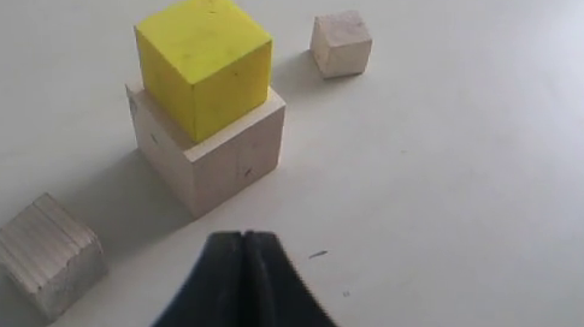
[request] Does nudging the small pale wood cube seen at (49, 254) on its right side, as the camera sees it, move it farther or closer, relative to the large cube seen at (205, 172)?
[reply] farther
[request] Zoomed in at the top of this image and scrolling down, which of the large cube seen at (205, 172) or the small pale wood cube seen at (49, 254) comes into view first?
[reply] the large cube
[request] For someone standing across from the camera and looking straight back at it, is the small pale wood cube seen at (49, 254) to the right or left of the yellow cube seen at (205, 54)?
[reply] right
